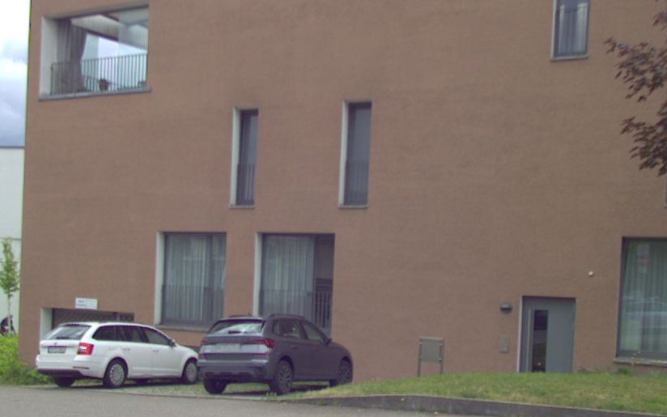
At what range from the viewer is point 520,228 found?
18.8 meters

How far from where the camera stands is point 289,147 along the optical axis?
69.2 ft

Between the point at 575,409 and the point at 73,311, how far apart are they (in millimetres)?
16174

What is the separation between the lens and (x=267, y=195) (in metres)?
21.2

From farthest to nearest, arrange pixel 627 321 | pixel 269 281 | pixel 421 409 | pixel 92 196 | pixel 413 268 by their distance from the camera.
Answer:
pixel 92 196
pixel 269 281
pixel 413 268
pixel 627 321
pixel 421 409

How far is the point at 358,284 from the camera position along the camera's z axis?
65.8 ft

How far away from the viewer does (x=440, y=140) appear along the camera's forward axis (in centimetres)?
1969

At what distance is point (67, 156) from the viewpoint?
933 inches

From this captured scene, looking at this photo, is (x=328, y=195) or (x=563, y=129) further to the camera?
(x=328, y=195)

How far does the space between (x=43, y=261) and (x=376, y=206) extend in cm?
1056

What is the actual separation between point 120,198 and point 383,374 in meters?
9.07

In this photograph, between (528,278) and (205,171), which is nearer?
(528,278)

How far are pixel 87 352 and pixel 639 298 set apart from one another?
12040 mm

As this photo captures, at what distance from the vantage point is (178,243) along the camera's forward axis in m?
22.3

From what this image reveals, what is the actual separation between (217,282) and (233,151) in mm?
3489

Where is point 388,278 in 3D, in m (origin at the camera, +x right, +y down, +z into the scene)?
(1.30, 1.67, 19.77)

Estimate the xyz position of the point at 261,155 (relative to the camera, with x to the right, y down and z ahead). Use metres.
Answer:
(-1.89, -1.32, 21.30)

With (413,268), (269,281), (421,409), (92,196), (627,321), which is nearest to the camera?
(421,409)

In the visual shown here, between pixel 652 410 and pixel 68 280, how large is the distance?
17240 millimetres

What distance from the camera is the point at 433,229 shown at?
19.5m

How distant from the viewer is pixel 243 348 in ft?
48.3

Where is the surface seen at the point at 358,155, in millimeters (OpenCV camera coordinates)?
(586, -1297, 20981)

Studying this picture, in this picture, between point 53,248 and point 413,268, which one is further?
point 53,248
